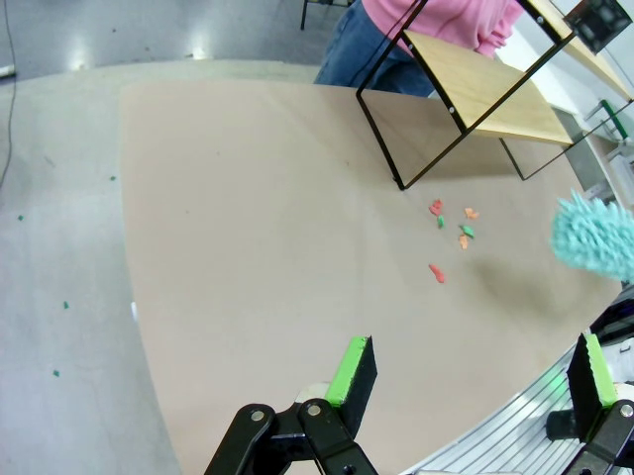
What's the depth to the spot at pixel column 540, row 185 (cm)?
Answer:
84.6 cm
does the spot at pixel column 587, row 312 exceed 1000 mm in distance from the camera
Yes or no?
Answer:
No
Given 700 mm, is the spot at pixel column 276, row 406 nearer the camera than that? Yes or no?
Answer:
Yes
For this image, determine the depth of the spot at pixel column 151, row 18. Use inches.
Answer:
55.5 in
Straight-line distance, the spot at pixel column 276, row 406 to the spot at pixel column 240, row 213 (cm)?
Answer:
22.8 cm
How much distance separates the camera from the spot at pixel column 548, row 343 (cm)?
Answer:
61.4 cm
